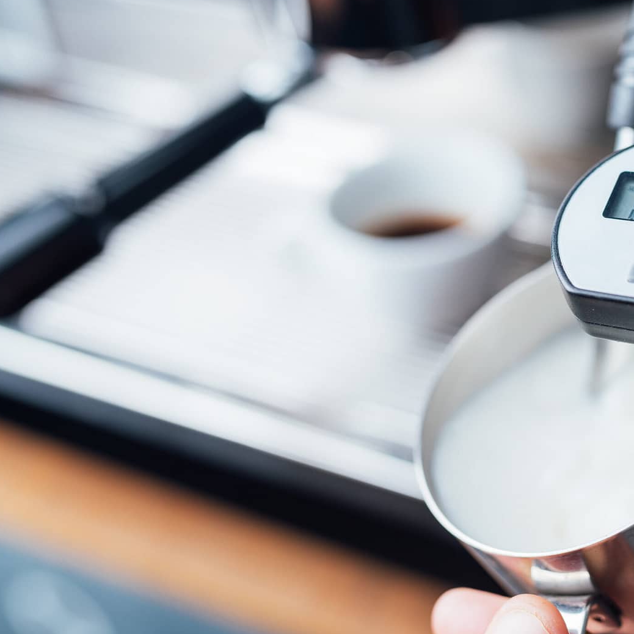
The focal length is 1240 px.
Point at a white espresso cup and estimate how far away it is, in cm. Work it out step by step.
Pixel: (424, 226)
Opposite edges: (344, 294), (513, 153)
Span in pixels = sqrt((513 - 344)^2 + (294 - 153)^2) = 220 px
Real span: about 8.0 cm
Distance = focal length * real span / span in pixels = 1240 * 8.0 / 220 = 45.1 cm
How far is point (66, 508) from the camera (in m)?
0.516
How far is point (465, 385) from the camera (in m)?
0.313
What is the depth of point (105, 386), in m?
0.440
